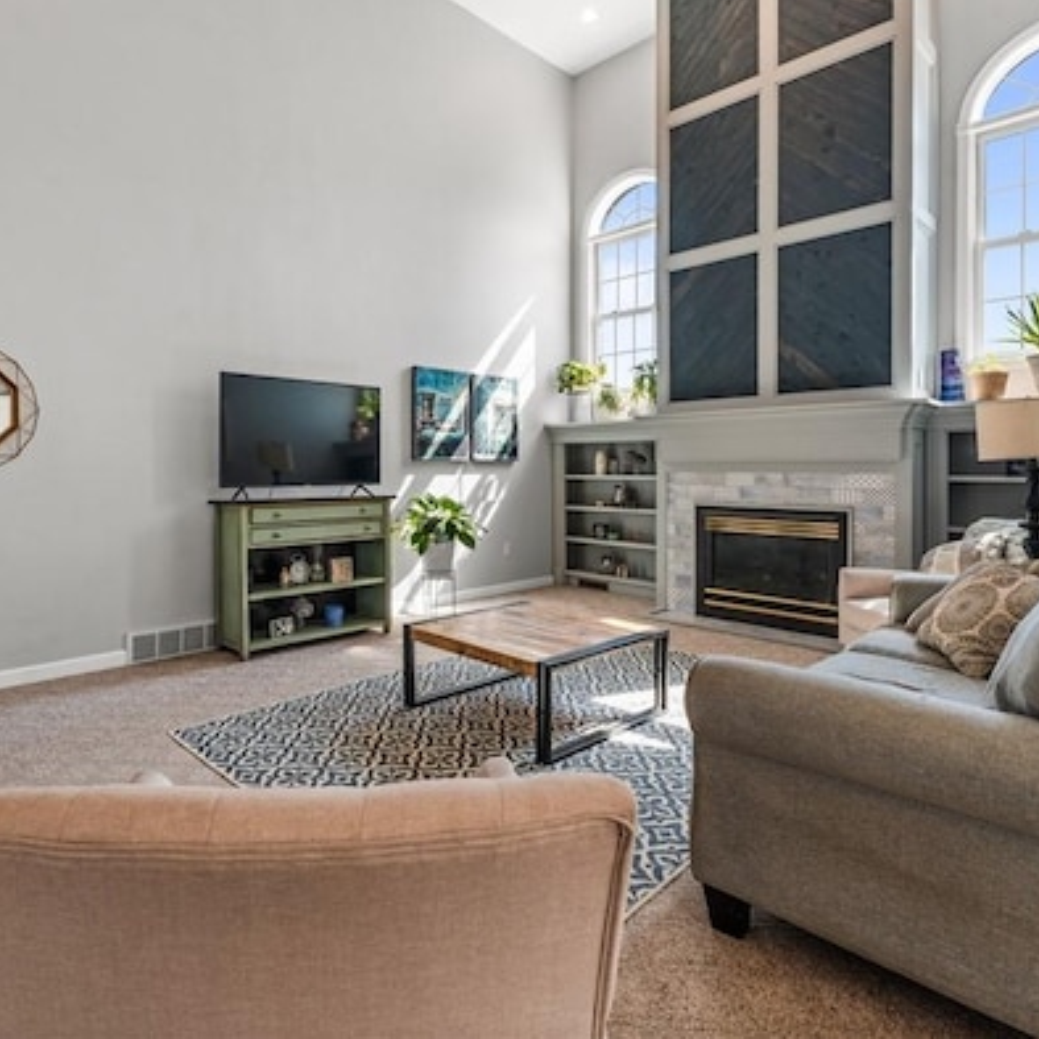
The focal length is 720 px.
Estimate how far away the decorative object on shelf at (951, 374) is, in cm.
451.2
